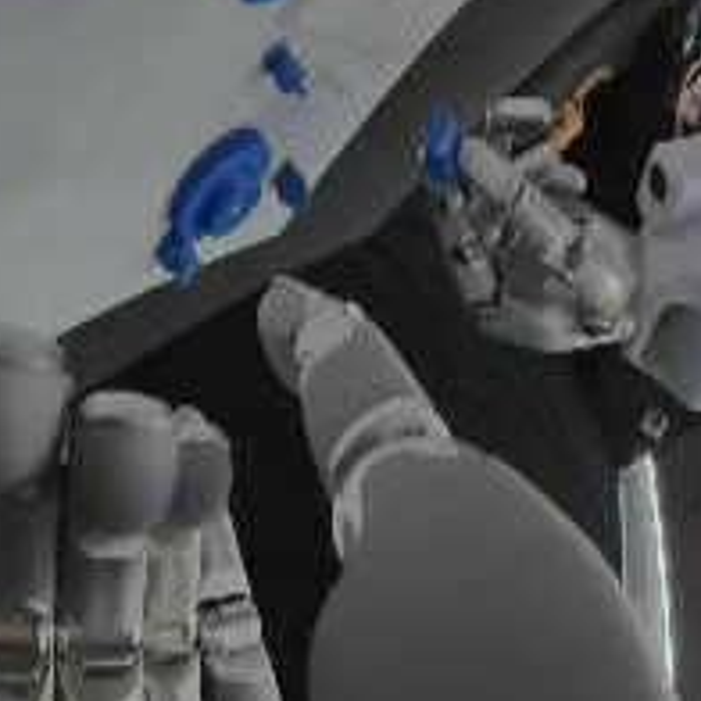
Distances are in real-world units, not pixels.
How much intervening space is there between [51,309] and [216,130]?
0.104 m

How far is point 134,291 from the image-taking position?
282mm

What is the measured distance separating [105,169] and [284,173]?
161 mm

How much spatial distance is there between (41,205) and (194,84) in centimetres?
6.9

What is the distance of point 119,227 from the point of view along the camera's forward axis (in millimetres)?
216

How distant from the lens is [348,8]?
8.64 inches

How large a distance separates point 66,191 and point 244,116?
0.328 feet

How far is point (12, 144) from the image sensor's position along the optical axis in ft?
0.396

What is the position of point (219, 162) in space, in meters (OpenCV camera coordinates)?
(-0.060, -0.075, 0.230)

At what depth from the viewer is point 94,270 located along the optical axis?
22.3cm

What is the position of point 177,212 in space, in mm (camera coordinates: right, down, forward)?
(-86, -59, 241)

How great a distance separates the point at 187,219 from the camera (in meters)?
0.245

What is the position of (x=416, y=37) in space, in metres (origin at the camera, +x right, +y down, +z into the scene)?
(0.046, -0.172, 0.318)

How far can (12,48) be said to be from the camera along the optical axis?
0.097 m

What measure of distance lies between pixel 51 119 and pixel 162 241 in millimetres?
135

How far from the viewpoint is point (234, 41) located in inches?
7.06

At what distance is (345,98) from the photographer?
0.318 metres

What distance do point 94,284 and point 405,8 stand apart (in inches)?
8.21
